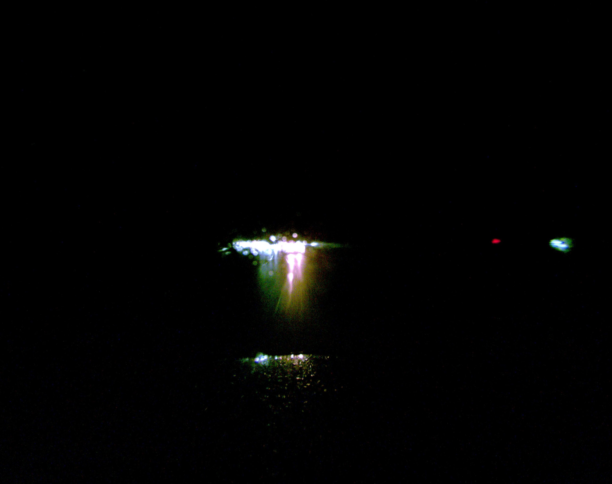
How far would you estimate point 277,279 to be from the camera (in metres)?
9.83

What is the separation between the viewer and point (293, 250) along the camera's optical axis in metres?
31.2

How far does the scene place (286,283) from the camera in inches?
349

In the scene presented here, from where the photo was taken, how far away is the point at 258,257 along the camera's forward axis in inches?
946

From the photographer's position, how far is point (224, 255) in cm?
2165

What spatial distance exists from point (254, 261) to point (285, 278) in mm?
10878

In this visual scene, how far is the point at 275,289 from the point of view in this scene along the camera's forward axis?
7.88m

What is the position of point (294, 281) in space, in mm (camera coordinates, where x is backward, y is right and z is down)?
(-9391, -543, 1604)

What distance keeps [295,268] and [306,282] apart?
497 cm

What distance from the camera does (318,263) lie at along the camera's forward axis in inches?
627

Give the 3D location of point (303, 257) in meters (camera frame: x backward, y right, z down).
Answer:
(-22.70, -0.34, 1.37)

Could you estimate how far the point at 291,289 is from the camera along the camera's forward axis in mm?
7760

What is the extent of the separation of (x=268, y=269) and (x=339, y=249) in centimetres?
2072

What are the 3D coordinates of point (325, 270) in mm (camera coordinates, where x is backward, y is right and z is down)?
(-12078, 1011, 1443)

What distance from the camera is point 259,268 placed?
15.0 meters

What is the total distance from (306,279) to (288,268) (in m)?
4.50

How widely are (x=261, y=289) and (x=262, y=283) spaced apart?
4.16 feet
